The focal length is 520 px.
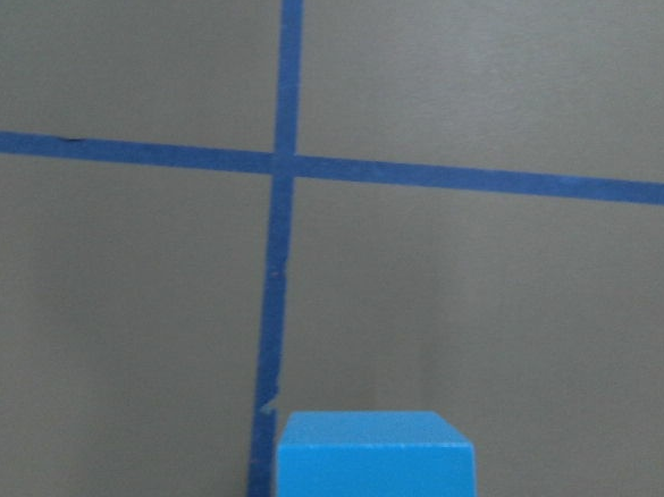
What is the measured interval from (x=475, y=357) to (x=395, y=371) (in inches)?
1.32

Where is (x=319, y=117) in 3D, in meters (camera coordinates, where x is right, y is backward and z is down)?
(-0.005, -0.226, -0.057)

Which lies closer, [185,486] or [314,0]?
[185,486]

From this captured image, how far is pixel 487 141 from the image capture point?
22.7 centimetres

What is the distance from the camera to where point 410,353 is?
0.218 metres

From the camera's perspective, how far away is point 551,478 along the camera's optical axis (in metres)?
0.215

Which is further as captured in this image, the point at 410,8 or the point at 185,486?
the point at 410,8

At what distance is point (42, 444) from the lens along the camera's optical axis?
0.211 metres

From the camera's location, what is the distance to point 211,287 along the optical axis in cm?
21.9

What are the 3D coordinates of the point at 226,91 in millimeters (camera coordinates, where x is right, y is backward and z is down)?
(-46, -227, -69)

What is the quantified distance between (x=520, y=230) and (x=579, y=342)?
0.052 meters

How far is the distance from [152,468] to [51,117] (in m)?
0.154

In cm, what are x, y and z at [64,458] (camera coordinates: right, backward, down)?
(-10.8, -21.1, 8.5)

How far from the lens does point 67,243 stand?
219mm

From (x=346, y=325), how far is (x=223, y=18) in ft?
0.475

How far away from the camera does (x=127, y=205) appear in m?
0.221

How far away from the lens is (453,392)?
0.711 ft

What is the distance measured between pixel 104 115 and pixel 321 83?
0.312 ft

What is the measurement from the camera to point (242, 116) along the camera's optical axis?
0.226 metres

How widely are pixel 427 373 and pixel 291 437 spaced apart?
9.4 centimetres
